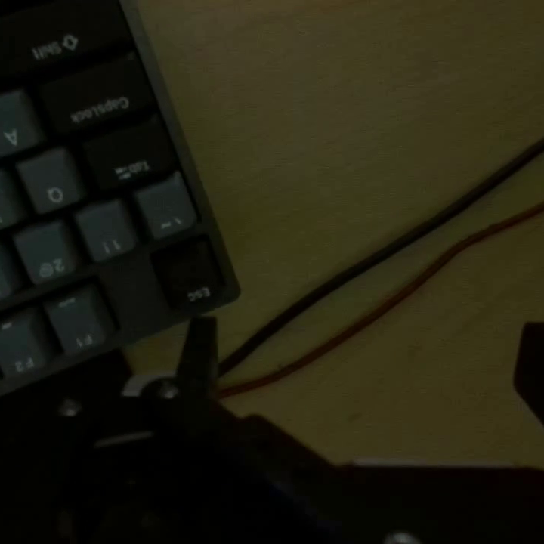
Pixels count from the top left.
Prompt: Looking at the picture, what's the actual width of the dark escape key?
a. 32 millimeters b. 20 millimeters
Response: b

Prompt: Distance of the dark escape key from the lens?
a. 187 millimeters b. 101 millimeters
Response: a

